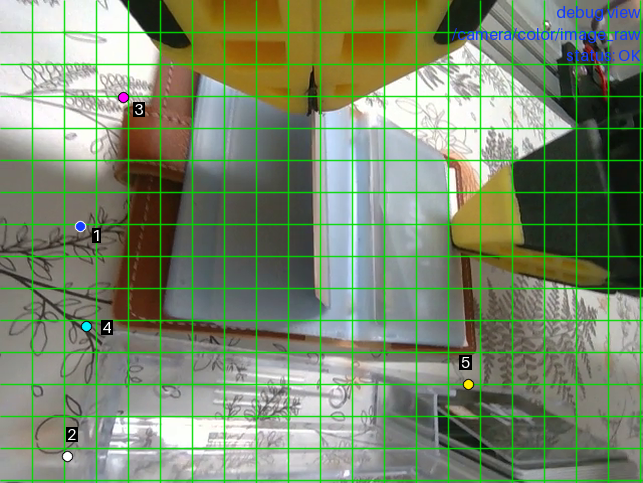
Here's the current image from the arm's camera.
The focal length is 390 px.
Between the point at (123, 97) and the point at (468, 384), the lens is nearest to the point at (123, 97).
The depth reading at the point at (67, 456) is 9.5 cm.
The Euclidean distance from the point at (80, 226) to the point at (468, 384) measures 17.6 cm.
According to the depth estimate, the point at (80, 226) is 10.7 cm from the camera.
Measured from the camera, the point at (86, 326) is 10.3 cm away.
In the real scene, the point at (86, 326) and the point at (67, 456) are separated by 3.1 cm, point to point.
